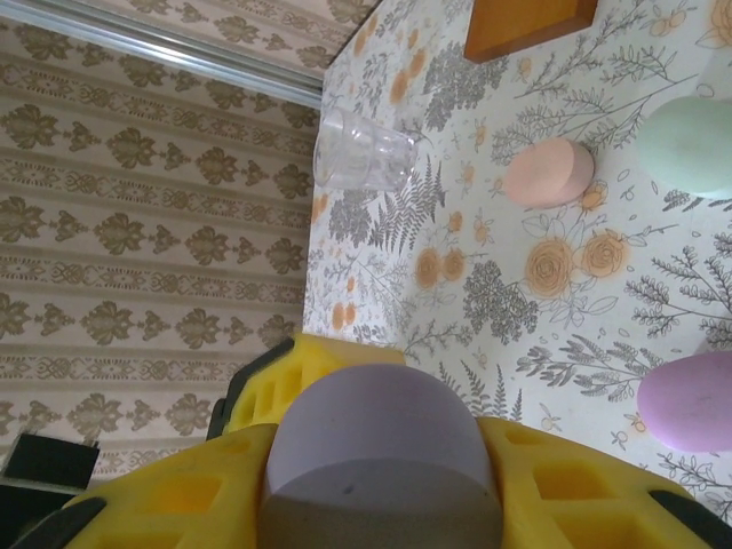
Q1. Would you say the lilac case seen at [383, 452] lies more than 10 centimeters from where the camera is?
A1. No.

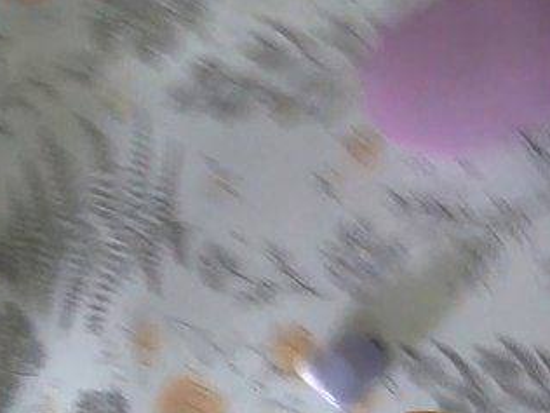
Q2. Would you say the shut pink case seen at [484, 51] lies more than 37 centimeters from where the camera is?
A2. No.

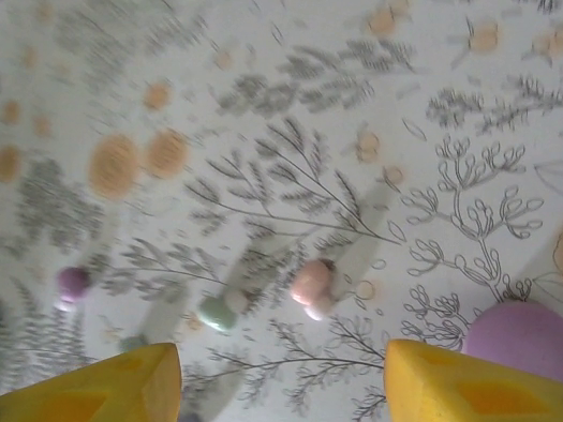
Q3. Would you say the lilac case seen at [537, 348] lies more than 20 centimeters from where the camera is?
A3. No.

